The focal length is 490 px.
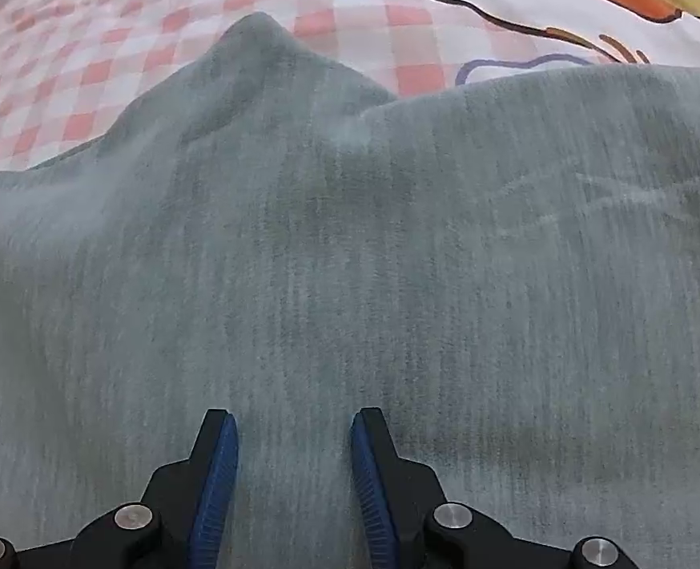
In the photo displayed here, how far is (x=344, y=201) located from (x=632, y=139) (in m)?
0.084

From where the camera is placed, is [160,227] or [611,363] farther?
[160,227]

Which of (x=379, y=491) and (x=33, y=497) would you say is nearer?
(x=379, y=491)

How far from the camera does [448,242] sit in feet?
0.411

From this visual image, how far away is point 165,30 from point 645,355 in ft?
0.785

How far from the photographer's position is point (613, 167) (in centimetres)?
11.7

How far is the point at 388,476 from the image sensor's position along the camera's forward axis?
0.303 feet

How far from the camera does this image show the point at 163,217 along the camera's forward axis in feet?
0.464

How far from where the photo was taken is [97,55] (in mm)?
215

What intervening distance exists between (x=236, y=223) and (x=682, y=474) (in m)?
0.135

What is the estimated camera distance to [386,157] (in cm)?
13.3

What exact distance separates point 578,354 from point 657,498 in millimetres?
40

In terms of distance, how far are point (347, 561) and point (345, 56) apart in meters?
0.166

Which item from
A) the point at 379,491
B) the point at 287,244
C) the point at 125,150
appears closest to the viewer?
the point at 379,491

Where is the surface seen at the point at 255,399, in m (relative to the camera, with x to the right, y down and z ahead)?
(-0.024, 0.030, 0.124)

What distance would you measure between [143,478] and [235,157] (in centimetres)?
9.7

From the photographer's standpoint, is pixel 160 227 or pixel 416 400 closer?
pixel 416 400

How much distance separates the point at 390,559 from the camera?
0.075 meters

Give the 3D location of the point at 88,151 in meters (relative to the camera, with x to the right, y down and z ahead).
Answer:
(-0.101, -0.053, 0.170)

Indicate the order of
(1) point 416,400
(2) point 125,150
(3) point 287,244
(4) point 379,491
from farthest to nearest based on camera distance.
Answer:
(2) point 125,150 → (3) point 287,244 → (1) point 416,400 → (4) point 379,491

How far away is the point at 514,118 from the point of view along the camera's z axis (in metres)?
0.128

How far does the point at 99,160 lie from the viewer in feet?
0.540

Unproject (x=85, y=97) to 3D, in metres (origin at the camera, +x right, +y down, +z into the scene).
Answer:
(-0.124, -0.091, 0.200)
